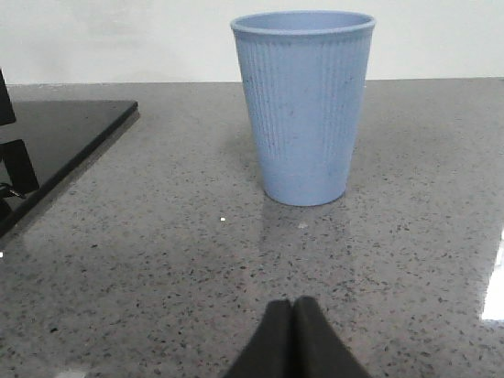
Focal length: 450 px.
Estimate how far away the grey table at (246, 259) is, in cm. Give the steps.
True span ≈ 25.9 cm
Opposite edges: (6, 259), (494, 259)
Span in the image = 494 - 6 = 488 px
Distance = focal length * true span / span in the image = 450 * 25.9 / 488 = 23.9 cm
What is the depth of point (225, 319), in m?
0.20
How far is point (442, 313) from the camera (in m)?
0.20
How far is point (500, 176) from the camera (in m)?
0.32
